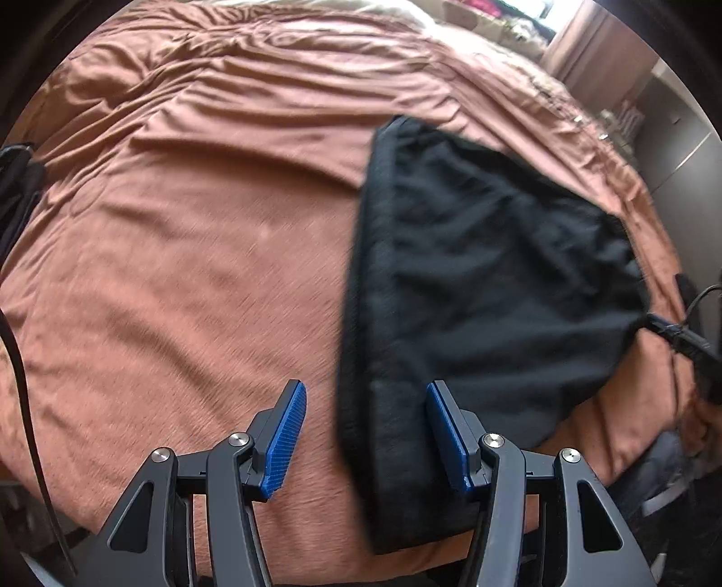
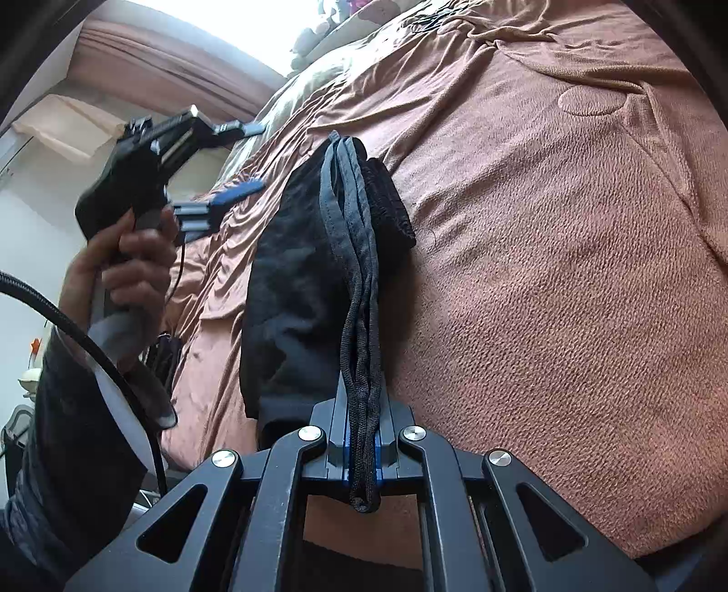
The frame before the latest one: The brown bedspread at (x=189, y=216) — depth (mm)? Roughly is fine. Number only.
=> 157
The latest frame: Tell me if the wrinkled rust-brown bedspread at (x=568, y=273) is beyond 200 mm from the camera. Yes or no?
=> No.
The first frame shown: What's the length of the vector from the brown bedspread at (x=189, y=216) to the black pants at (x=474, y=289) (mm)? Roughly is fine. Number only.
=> 194
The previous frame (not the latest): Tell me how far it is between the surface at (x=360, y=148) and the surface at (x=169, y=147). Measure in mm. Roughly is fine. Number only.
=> 180
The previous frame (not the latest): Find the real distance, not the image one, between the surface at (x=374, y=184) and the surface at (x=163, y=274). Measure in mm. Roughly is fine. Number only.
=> 154
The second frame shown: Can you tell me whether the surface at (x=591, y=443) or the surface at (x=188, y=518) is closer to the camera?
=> surface at (x=188, y=518)
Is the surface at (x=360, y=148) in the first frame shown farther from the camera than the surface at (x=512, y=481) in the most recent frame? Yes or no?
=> Yes.
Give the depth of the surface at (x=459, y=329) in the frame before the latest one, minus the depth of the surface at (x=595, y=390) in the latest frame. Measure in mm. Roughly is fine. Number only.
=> 54
